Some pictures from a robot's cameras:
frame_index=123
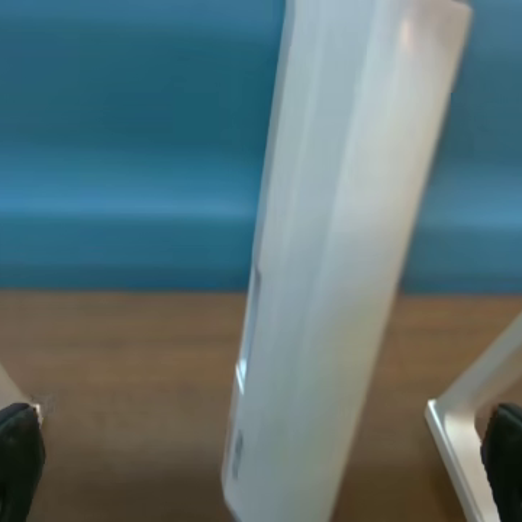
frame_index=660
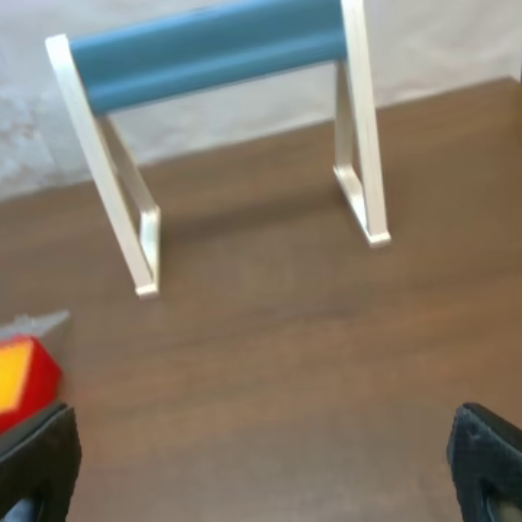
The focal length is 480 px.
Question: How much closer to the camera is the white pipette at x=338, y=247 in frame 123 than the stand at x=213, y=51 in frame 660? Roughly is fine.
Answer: 350 millimeters.

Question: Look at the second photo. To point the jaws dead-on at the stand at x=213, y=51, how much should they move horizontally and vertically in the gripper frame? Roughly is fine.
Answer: 54 millimeters left, 38 millimeters up.

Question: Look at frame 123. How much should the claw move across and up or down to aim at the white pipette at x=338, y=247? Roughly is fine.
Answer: 15 millimeters right, 30 millimeters up.

